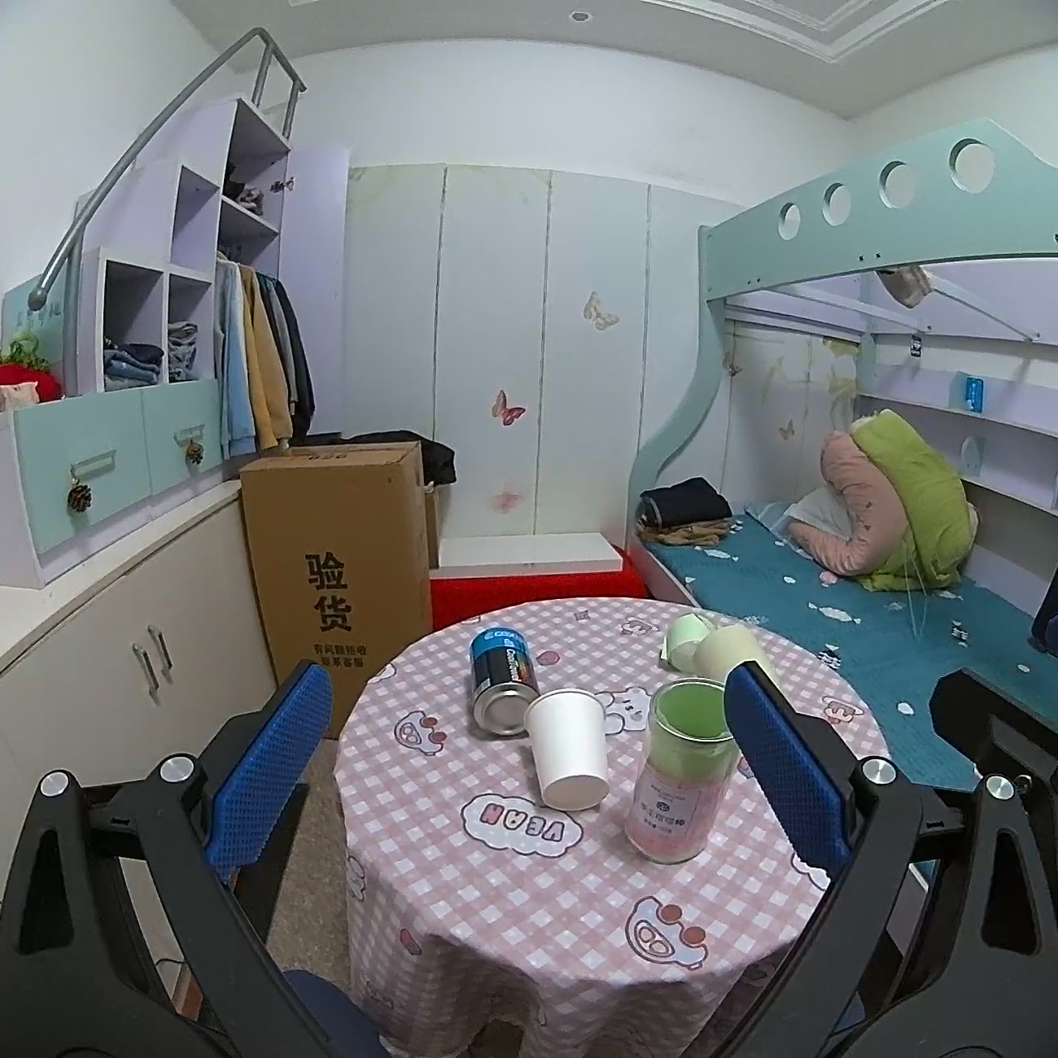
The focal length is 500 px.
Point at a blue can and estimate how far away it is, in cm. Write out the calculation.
Position in the image: (500, 680)
Opposite edges: (473, 683), (536, 680)
Size in the image = √((536 - 473)² + (683 - 680)²) = 63 px
Actual size ≈ 5.9 cm
Distance from the camera = focal length · actual size / size in the image = 500 · 5.9 / 63 = 46.8 cm
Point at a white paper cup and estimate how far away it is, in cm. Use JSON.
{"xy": [569, 749], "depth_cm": 36.1}
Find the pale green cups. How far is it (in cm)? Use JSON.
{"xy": [715, 648], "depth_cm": 47.8}
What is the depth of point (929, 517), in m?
1.240
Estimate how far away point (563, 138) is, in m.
1.530
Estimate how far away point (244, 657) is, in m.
1.090
